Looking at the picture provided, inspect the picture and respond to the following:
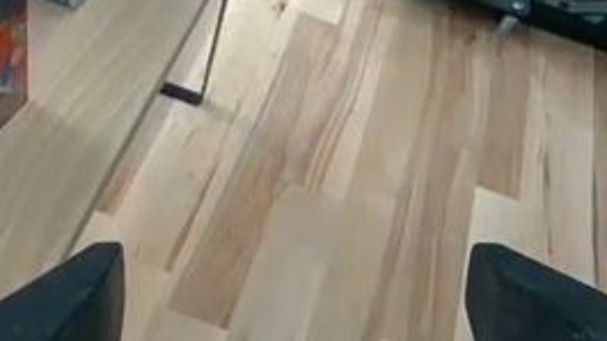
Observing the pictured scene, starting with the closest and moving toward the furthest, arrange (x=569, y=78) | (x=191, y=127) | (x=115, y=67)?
(x=115, y=67)
(x=191, y=127)
(x=569, y=78)

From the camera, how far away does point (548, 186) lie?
568mm

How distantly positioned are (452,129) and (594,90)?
15.5 cm

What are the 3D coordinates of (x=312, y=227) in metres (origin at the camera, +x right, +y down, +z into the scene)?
(0.005, 0.037, 0.490)

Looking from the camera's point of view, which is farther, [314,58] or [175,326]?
[314,58]

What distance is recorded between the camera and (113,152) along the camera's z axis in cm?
30.8

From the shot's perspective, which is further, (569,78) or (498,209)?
(569,78)

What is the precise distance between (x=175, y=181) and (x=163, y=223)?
0.03 metres

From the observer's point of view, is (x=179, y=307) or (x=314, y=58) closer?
(x=179, y=307)

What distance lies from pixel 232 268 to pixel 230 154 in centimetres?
8.8

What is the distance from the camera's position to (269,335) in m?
0.44

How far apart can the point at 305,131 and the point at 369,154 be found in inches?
1.93

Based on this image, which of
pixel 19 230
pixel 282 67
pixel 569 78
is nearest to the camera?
pixel 19 230

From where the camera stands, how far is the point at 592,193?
1.885 ft

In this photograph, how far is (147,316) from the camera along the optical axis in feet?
1.39

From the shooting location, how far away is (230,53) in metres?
0.56

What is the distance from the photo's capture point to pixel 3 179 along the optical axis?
0.29 meters

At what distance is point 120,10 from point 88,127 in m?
0.07

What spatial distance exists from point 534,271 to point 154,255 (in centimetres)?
37.3

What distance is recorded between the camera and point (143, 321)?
42.2cm

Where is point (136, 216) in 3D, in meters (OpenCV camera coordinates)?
(-0.106, 0.029, 0.461)

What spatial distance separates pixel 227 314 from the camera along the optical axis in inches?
17.30

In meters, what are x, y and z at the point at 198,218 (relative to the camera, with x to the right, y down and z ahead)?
(-0.068, 0.031, 0.472)
